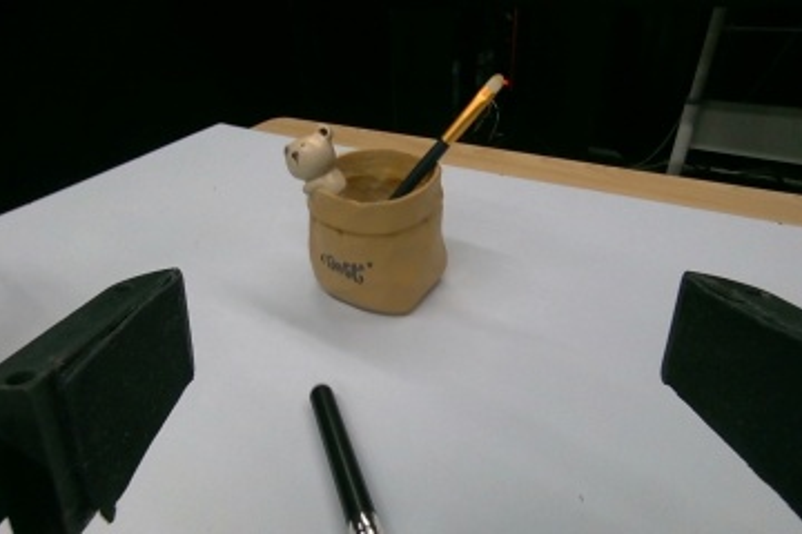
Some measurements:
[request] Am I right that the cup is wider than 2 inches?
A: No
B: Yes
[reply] B
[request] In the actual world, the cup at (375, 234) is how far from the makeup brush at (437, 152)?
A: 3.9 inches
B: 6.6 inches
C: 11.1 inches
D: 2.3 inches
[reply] D
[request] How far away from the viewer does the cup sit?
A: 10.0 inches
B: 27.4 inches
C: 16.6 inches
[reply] A
